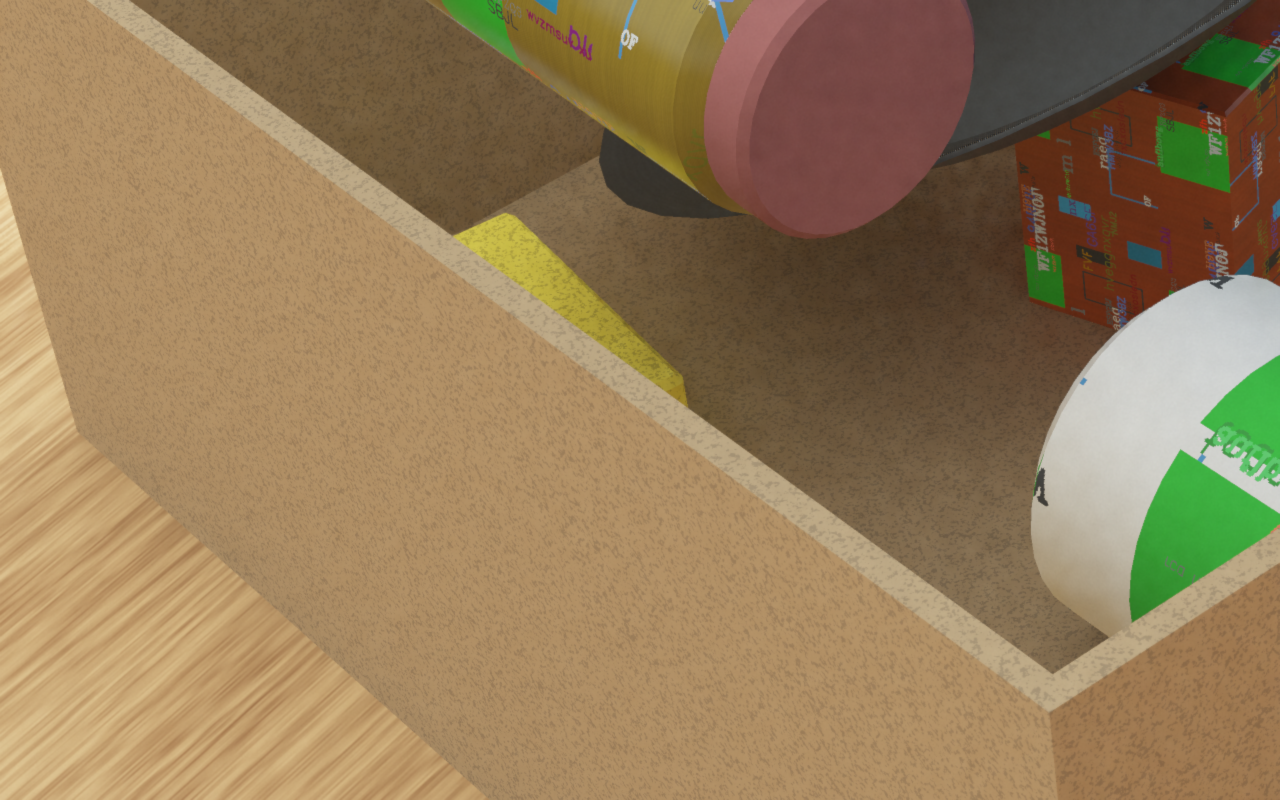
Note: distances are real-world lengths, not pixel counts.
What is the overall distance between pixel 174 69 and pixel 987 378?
0.804ft

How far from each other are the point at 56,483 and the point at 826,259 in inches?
8.20

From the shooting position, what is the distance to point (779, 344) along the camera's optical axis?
1006 millimetres

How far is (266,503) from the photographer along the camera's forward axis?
3.035 feet

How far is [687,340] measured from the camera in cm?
101.3

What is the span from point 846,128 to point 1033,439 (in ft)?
0.51

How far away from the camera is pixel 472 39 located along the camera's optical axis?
3.400 feet

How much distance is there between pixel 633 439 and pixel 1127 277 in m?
0.28

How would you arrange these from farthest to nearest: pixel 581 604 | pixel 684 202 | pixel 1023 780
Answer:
pixel 684 202 → pixel 581 604 → pixel 1023 780

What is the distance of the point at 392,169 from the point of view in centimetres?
104.0

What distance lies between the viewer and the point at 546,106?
1.06 metres

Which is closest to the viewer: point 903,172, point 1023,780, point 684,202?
point 1023,780

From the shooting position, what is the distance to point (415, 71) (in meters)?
1.03

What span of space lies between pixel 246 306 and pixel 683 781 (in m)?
0.16

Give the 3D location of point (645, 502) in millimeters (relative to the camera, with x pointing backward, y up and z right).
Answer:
(-742, -19, 1)

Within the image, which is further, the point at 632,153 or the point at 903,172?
the point at 632,153

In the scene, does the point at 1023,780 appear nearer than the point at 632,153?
Yes

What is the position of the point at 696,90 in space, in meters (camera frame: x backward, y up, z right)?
(-0.825, 0.065, 0.012)

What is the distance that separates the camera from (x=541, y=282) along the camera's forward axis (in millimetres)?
992

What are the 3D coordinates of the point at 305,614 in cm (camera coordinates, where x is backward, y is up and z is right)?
(-94.0, -5.1, -8.0)

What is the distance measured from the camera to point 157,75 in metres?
0.85

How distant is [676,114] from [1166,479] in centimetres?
12.9
